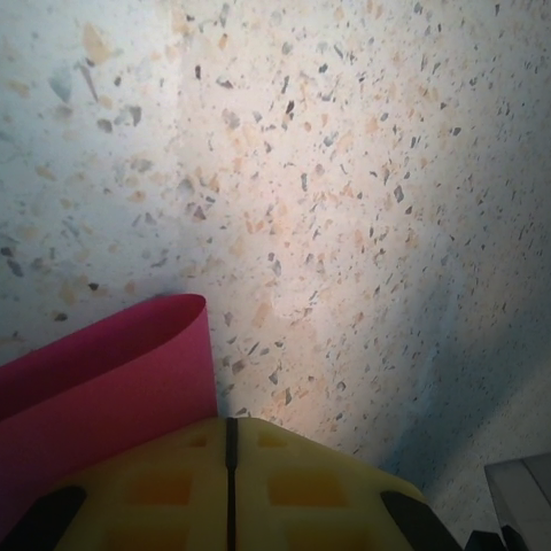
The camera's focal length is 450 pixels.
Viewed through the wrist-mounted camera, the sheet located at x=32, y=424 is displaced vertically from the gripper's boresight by 2.6 cm up.
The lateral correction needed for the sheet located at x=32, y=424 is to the left.
